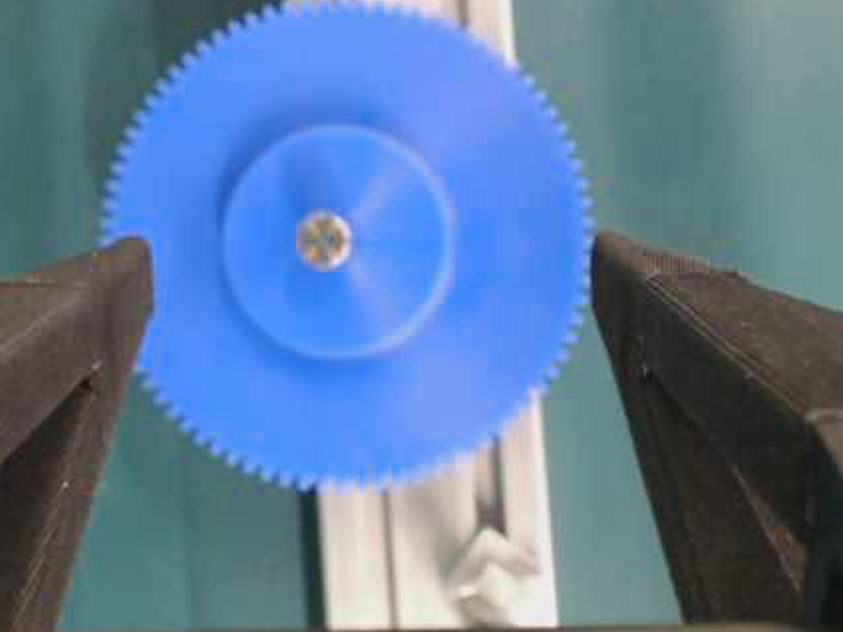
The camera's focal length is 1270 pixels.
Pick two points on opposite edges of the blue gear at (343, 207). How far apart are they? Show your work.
Physical span ≈ 12.3 cm
Endpoints: (288, 8), (417, 476)
Apparent span = √((417 − 288)² + (476 − 8)²) = 485 px
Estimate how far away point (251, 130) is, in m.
0.322
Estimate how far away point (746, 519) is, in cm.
13.0
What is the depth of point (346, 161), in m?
0.312
